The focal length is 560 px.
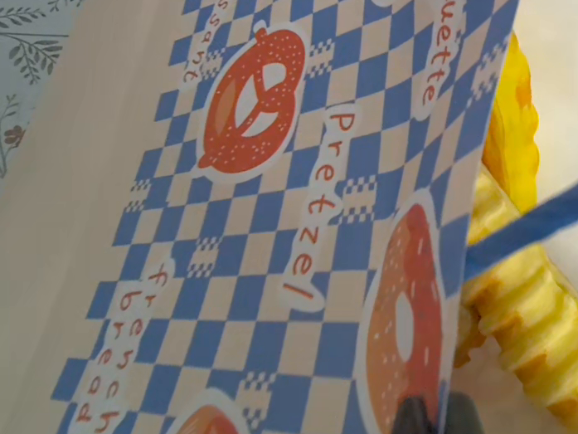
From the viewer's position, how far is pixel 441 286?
0.093m

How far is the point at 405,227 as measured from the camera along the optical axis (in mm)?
115

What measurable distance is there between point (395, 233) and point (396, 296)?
15 mm

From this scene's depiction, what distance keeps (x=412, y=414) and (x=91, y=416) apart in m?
0.127

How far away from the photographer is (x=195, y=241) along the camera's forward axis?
0.604 feet

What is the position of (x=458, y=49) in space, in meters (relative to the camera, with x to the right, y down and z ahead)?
(0.036, -0.033, 0.113)

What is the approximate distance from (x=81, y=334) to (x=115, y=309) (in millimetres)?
16

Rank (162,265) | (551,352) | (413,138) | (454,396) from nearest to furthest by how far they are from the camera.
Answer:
1. (454,396)
2. (413,138)
3. (162,265)
4. (551,352)

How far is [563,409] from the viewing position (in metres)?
0.222

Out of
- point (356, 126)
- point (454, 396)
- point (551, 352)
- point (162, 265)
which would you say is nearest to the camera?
point (454, 396)

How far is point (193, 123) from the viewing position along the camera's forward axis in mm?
206

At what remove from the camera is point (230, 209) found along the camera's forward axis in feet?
0.582

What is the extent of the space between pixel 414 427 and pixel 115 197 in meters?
0.165

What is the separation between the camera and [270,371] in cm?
14.3

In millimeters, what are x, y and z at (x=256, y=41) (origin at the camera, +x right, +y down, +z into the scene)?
(-10, -56, 193)

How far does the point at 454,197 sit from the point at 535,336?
0.146 meters

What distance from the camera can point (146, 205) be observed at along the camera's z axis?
211 mm

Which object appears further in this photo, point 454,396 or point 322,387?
point 322,387

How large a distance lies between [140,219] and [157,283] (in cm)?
2.8

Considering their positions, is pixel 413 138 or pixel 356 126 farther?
pixel 356 126

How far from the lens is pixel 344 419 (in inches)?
4.69

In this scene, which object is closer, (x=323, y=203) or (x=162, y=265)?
(x=323, y=203)

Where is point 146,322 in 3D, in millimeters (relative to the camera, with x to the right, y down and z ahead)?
(-38, 27, 188)
